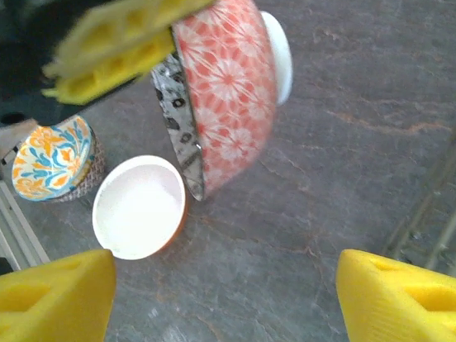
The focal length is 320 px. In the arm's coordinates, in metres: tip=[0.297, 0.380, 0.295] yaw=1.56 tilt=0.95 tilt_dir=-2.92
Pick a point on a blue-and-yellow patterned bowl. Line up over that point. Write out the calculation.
Blue-and-yellow patterned bowl: pixel (50, 164)
Where the gripper would land: (308, 293)
Gap right in the picture ≈ -0.329 m
Gap up in the picture ≈ 0.163 m
Picture right, in the arm's axes = (cos(yaw), sin(yaw)) = (cos(1.56), sin(1.56)) = (0.011, 1.000)
Picture up, in the arm's axes = (-sin(yaw), cos(yaw)) = (-1.000, 0.011)
Move = gap right × picture right + gap up × picture up = -0.329 × (0.011, 1.000) + 0.163 × (-1.000, 0.011) = (-0.167, -0.327) m
Goal = tip + move = (0.297, 0.380) + (-0.167, -0.327) = (0.130, 0.053) m
Length of the move = √((-0.167)² + (-0.327)²) = 0.367 m
Lined up before moving (within 0.02 m)? 0.367 ≥ 0.02, so no
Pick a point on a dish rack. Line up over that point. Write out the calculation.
Dish rack: pixel (441, 237)
Where the gripper would land: (308, 293)
Gap right in the picture ≈ 0.132 m
Gap up in the picture ≈ 0.048 m
Picture right, in the arm's axes = (cos(yaw), sin(yaw)) = (cos(1.56), sin(1.56)) = (0.011, 1.000)
Picture up, in the arm's axes = (-sin(yaw), cos(yaw)) = (-1.000, 0.011)
Move = gap right × picture right + gap up × picture up = 0.132 × (0.011, 1.000) + 0.048 × (-1.000, 0.011) = (-0.047, 0.133) m
Goal = tip + move = (0.297, 0.380) + (-0.047, 0.133) = (0.250, 0.513) m
Length of the move = √((-0.047)² + 0.133²) = 0.141 m
Lined up before moving (within 0.02 m)? 0.141 ≥ 0.02, so no
